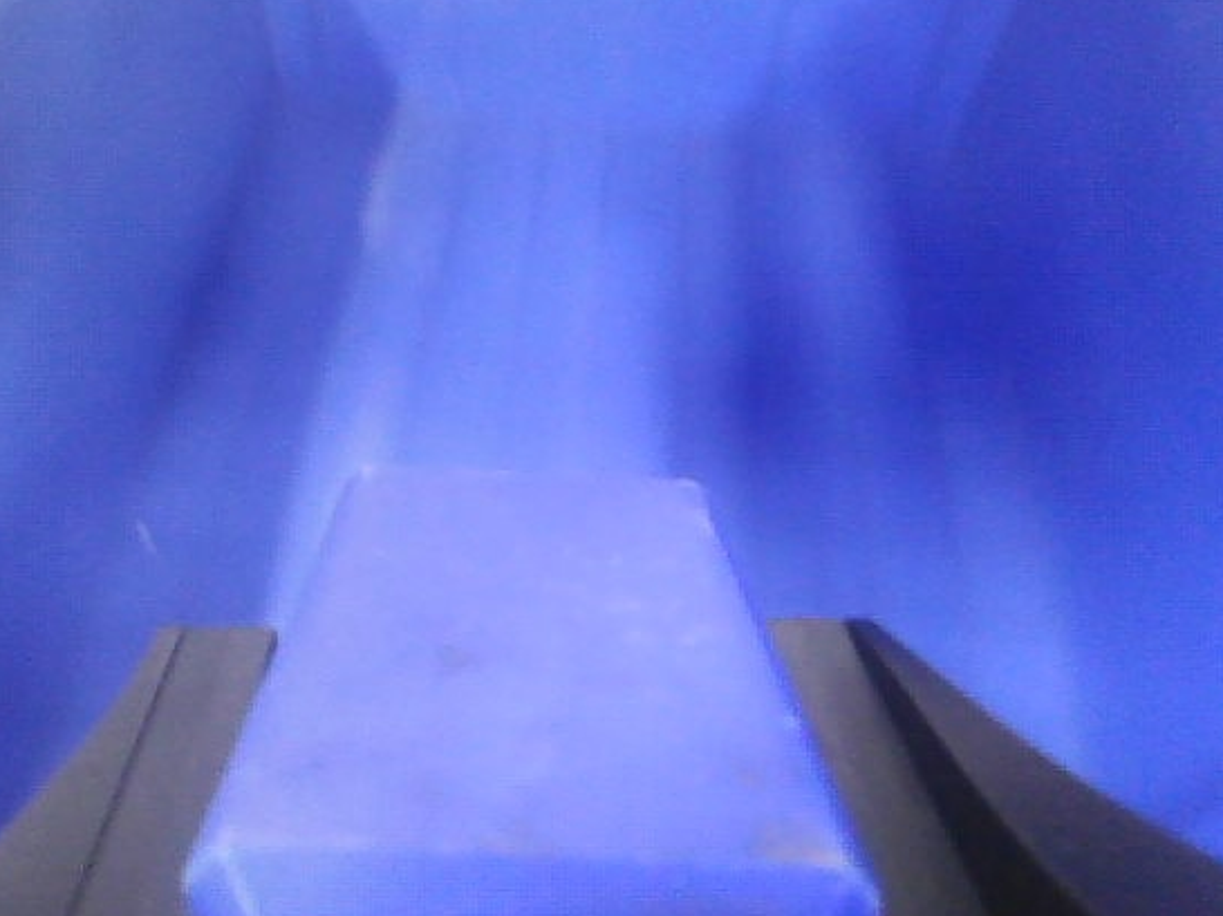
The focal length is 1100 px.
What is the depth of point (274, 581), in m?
0.362
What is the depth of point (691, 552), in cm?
10.0
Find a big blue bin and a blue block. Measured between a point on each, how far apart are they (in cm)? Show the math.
Big blue bin: at (213, 204), depth ≈ 43.9 cm
Blue block: at (527, 753), depth ≈ 7.5 cm
Difference across the image ≈ 15.6 cm
Depth difference = 43.9 - 7.5 = 36.4 cm
Straight-line distance = sqrt(difference across the image^2 + depth difference^2) = sqrt(15.6^2 + 36.4^2) = 39.6 cm
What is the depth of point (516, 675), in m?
0.083
